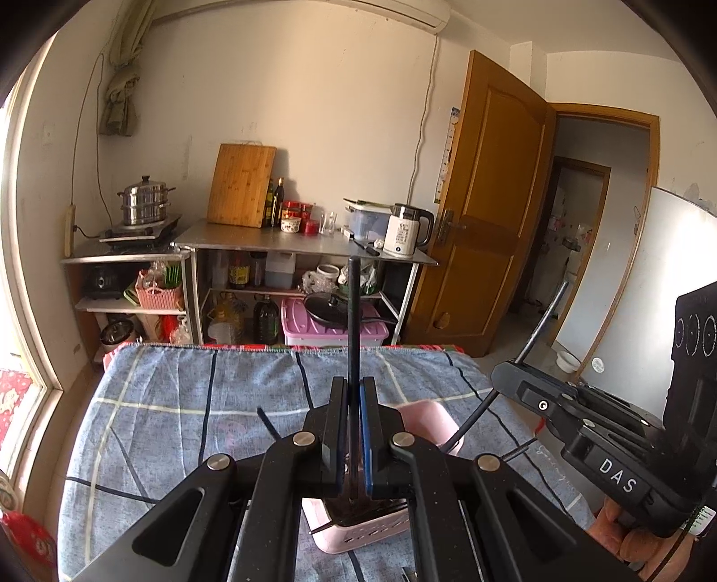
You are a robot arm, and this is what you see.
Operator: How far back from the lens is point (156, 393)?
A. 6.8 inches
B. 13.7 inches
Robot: B.
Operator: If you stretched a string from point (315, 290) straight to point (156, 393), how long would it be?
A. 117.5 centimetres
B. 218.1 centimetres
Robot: A.
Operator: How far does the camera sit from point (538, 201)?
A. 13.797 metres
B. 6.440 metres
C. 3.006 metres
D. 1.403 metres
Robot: D.
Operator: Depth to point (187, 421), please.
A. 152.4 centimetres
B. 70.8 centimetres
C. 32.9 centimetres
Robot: C.
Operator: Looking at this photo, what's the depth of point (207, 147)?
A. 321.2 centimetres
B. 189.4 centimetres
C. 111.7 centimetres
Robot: C.
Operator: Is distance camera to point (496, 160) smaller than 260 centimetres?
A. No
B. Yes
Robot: B.
